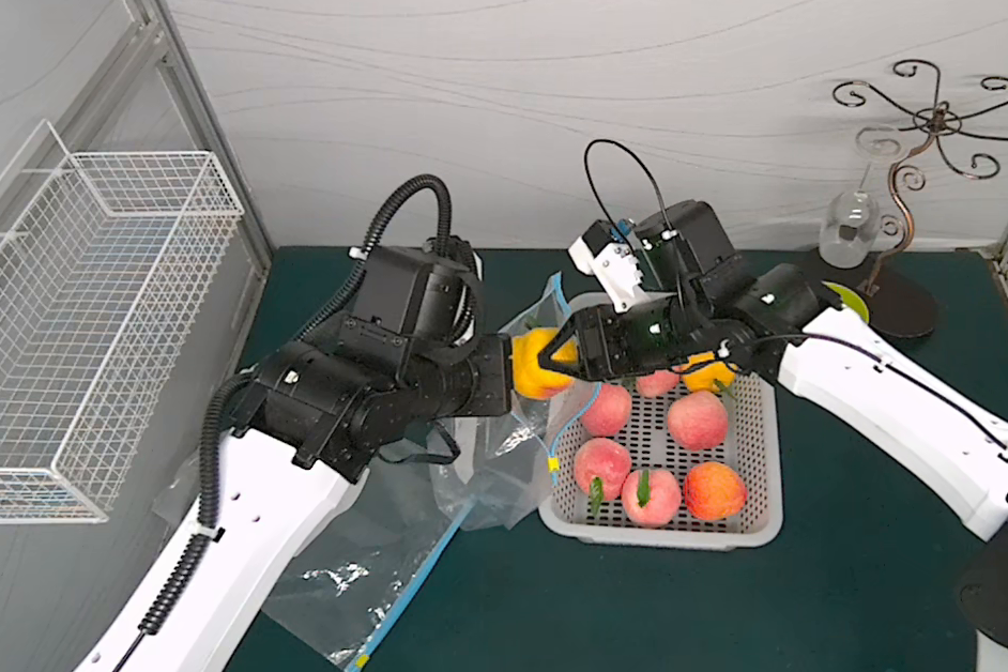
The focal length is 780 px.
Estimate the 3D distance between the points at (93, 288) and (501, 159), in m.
0.54
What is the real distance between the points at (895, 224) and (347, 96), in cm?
75.6
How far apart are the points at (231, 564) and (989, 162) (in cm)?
82.8
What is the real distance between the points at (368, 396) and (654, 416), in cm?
61.3
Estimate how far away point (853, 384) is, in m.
0.54
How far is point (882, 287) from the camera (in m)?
1.17
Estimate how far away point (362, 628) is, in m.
0.85
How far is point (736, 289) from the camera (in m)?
0.63
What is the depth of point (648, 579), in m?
0.91
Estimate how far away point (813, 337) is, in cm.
56.1
